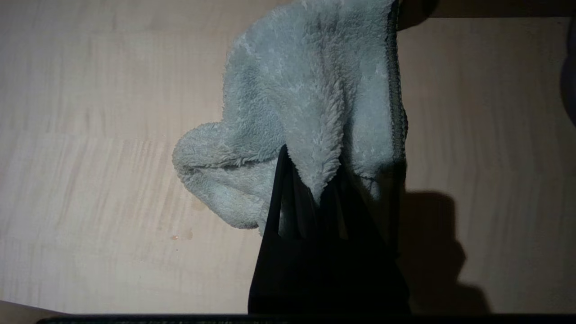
Q1. delta depth the point at (45, 188) vs the point at (510, 200) (centimeters)? Just the number.
A1. 7

Q2. What's the z-distance of the point at (469, 283) from the camera (centimeters)? Just the number.
A2. 27

Q3. In this picture, how far from the camera is the point at (463, 249) (centimeters)? Just the number.
A3. 27

